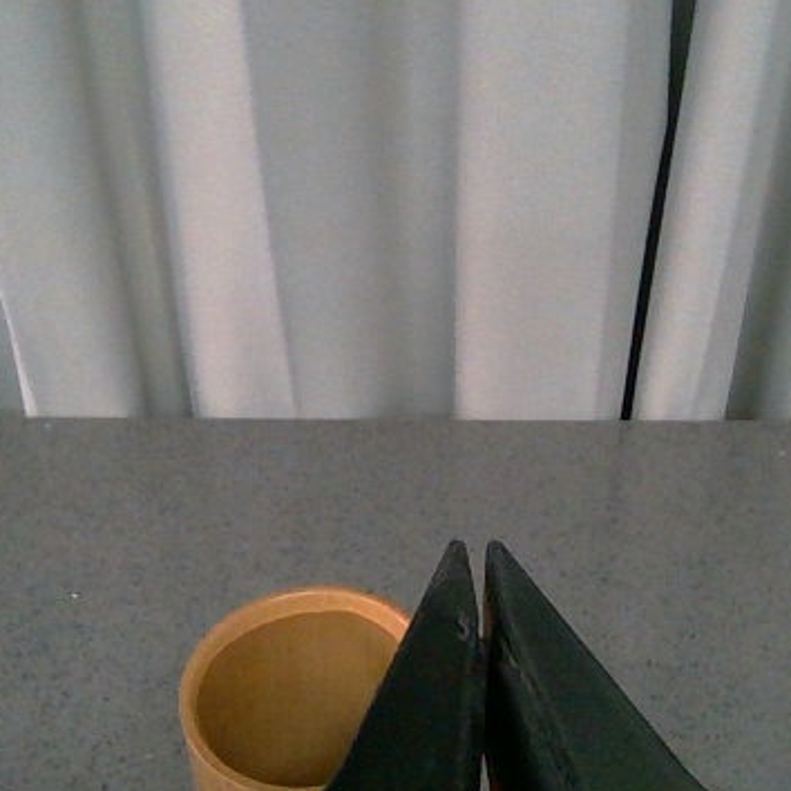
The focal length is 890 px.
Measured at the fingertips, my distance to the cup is 223 millimetres.
